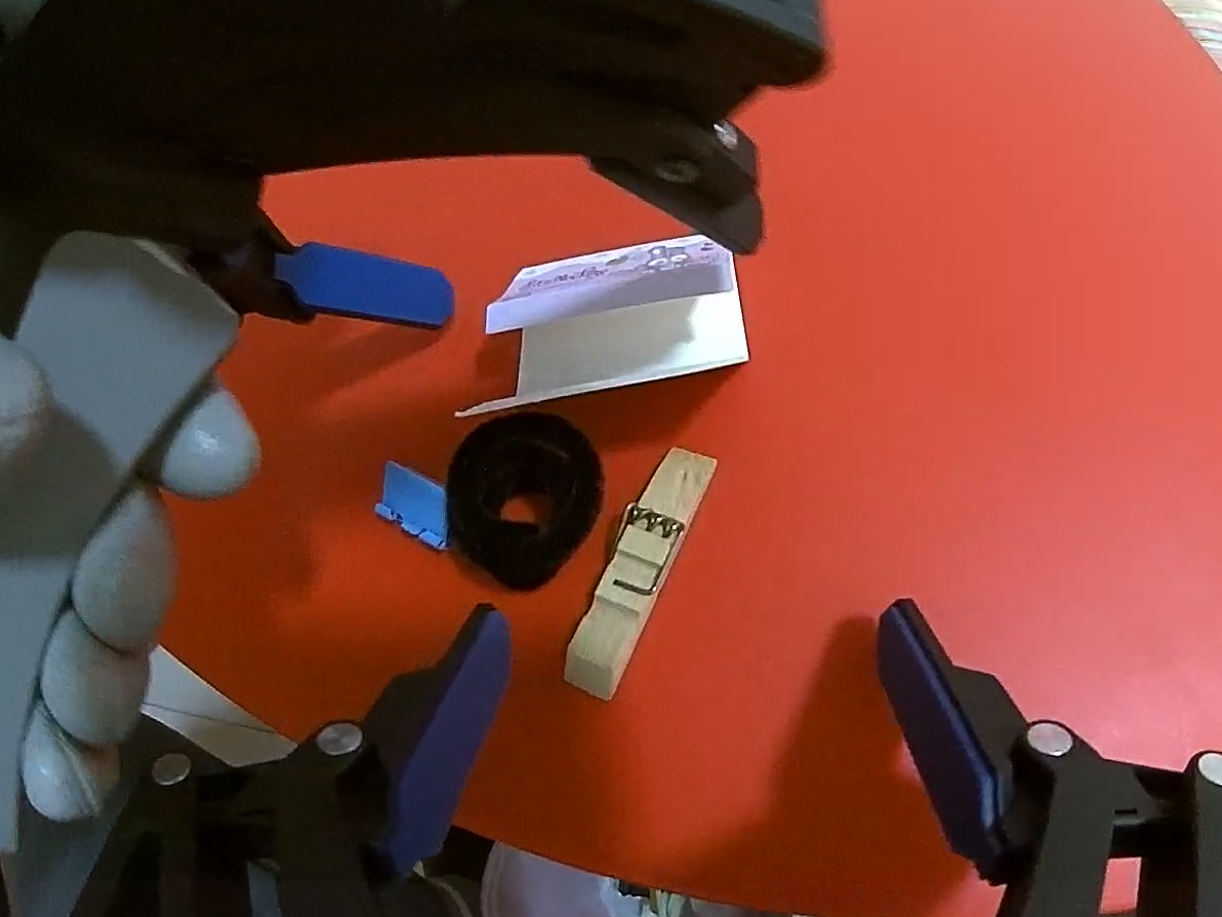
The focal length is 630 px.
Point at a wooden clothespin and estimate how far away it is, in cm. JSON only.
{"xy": [652, 523], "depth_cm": 13.7}
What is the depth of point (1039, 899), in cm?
4.7
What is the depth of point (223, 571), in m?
0.160
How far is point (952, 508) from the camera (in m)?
0.133
